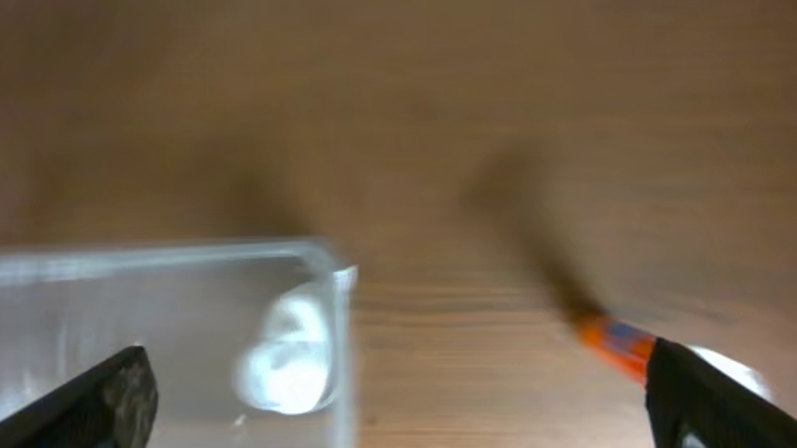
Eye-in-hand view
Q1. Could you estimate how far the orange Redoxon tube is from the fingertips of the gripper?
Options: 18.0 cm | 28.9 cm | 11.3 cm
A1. 28.9 cm

